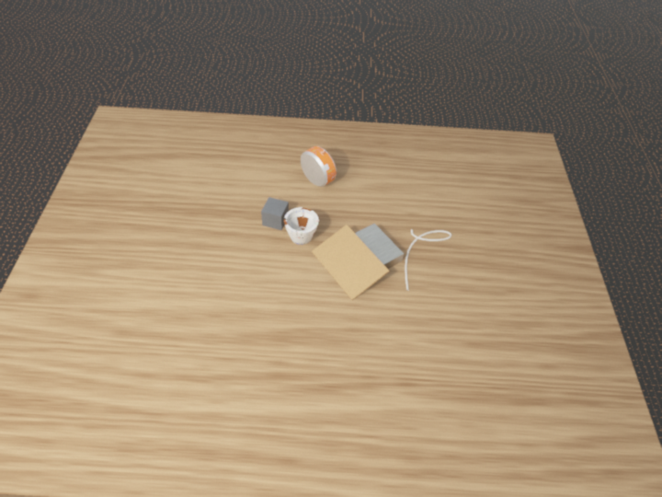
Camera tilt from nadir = 39 degrees
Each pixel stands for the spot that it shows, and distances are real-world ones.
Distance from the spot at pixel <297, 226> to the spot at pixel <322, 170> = 13.5 cm
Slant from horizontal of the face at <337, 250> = 19 degrees
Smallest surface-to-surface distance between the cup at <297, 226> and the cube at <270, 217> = 1.1 cm
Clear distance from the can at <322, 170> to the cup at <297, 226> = 10.1 cm
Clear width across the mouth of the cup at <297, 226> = 5.8 cm
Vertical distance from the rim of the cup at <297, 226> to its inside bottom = 4.5 cm
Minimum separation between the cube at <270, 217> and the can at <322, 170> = 10.2 cm
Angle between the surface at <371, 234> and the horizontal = 0 degrees
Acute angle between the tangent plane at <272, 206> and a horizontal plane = 0 degrees
